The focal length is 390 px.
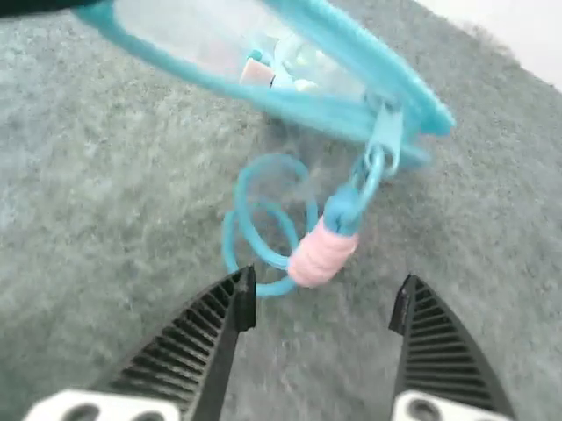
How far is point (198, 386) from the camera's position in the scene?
8.6 centimetres

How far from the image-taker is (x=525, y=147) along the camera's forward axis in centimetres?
33.7

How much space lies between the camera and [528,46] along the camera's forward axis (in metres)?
0.388

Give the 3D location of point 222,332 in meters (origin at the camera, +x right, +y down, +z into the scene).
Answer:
(-0.017, 0.031, 0.102)

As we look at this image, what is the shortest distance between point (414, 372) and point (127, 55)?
30.3 centimetres

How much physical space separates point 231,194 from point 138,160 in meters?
0.065

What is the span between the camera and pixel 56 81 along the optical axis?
280mm

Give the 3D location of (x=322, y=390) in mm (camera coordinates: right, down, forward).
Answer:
(18, 95, 209)

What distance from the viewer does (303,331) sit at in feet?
0.737

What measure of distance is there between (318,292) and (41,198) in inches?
6.91

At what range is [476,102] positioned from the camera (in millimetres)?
353

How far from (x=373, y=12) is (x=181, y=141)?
242 mm

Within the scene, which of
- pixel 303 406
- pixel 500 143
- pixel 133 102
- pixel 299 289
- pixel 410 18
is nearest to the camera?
pixel 303 406

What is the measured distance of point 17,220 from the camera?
22.9 centimetres

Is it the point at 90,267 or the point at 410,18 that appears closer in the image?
the point at 90,267

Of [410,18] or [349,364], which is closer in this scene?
[349,364]

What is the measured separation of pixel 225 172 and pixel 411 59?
0.708 feet

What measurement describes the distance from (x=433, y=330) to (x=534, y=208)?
26.1 centimetres

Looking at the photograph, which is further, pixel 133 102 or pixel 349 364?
pixel 133 102

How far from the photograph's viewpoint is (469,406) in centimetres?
7.5

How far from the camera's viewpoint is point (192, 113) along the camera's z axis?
11.23 inches

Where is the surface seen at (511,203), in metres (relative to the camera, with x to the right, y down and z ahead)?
(0.171, -0.006, 0.306)

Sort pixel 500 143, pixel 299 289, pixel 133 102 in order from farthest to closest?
pixel 500 143, pixel 133 102, pixel 299 289
